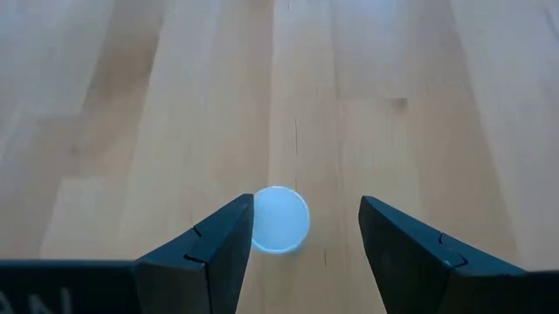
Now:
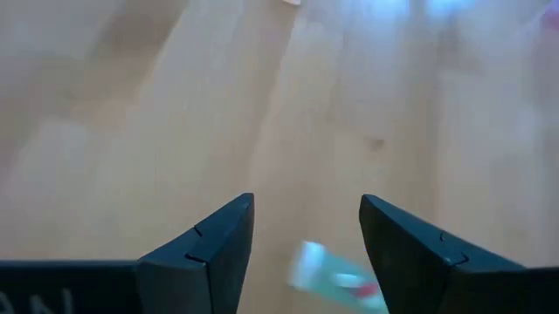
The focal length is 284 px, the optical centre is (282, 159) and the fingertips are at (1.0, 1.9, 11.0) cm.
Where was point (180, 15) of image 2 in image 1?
[160, 32]
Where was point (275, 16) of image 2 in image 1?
[254, 5]
